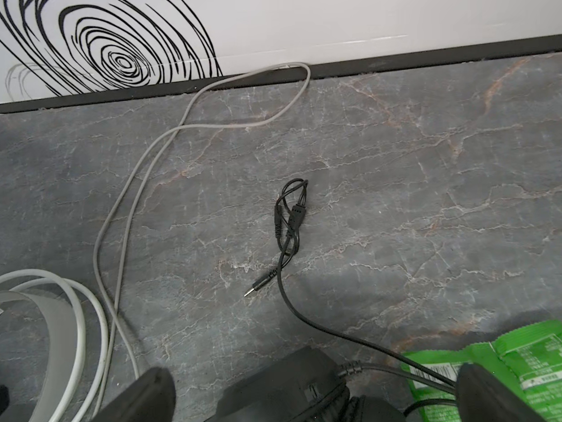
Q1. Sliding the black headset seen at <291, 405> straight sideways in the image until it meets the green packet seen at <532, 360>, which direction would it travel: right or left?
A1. right

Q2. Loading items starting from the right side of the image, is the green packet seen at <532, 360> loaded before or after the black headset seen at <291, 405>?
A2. before

